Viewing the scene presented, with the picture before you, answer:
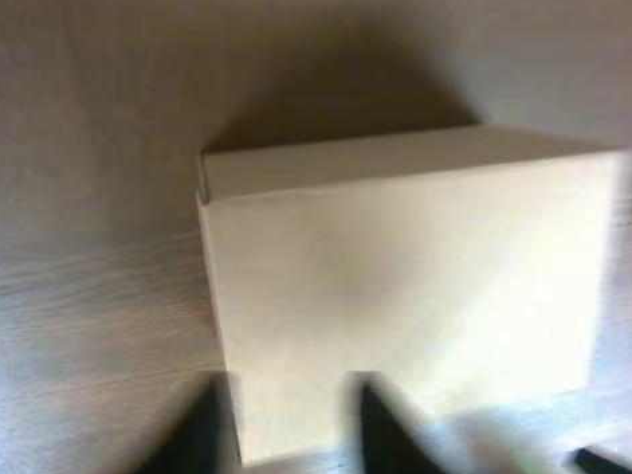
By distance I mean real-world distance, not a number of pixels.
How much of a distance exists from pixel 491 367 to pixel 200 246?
0.18 m

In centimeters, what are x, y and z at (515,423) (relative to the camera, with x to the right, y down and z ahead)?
(18.8, 17.6, 41.6)

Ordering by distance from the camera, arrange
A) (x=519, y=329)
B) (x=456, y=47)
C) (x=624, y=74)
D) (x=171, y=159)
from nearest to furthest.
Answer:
(x=519, y=329) → (x=171, y=159) → (x=456, y=47) → (x=624, y=74)

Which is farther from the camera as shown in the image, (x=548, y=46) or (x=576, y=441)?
(x=576, y=441)

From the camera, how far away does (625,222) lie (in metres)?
0.36

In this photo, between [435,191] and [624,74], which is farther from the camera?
[624,74]

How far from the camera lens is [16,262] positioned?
0.24 meters

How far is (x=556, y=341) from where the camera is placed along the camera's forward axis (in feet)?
0.78

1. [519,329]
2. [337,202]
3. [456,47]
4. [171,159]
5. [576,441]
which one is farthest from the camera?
[576,441]

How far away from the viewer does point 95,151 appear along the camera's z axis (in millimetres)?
236

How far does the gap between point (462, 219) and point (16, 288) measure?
251mm

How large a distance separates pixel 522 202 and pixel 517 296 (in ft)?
0.16

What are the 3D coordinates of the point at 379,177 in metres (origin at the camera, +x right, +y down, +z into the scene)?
(0.026, -0.024, 0.182)

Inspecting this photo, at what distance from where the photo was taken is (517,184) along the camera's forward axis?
195 mm

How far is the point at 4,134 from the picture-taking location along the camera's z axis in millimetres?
221

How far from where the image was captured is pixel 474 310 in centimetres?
21.5

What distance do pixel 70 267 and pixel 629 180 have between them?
1.337 feet

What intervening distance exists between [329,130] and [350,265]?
0.11 meters

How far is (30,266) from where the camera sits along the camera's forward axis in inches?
9.75

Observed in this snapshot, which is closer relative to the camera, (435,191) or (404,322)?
(435,191)

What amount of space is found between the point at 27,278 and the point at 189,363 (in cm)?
11.6

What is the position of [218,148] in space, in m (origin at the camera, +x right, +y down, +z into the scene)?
(-0.058, -0.052, 0.253)

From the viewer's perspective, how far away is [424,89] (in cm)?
27.6
